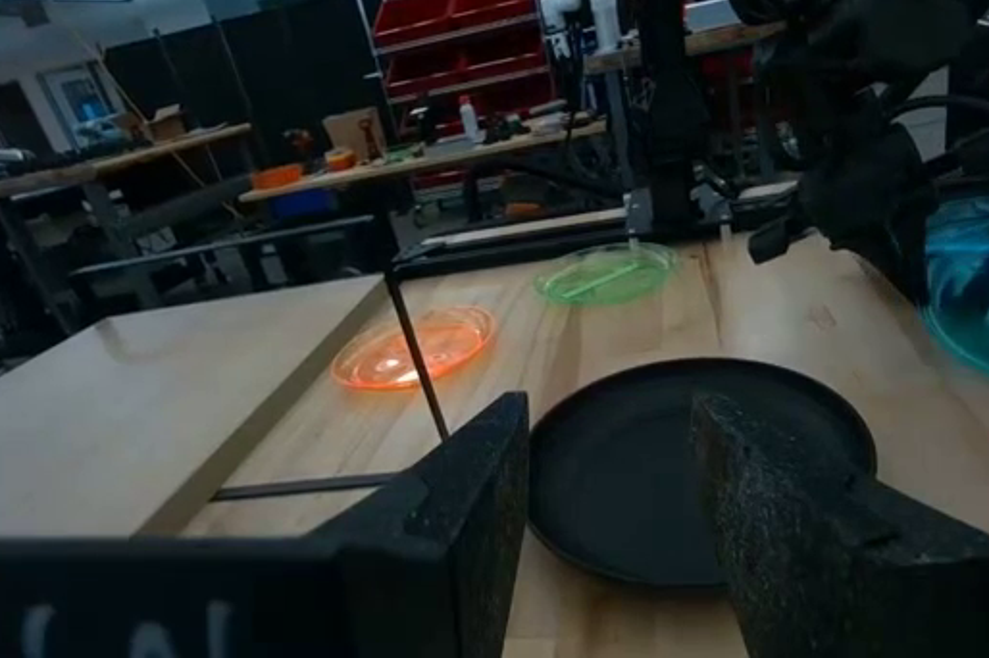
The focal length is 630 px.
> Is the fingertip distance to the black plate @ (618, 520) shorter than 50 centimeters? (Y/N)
Y
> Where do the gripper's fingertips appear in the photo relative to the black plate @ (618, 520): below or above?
above
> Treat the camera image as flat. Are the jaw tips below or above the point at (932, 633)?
above
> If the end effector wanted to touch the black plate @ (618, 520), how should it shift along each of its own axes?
1.9 centimeters right; 16.3 centimeters down; 18.3 centimeters forward
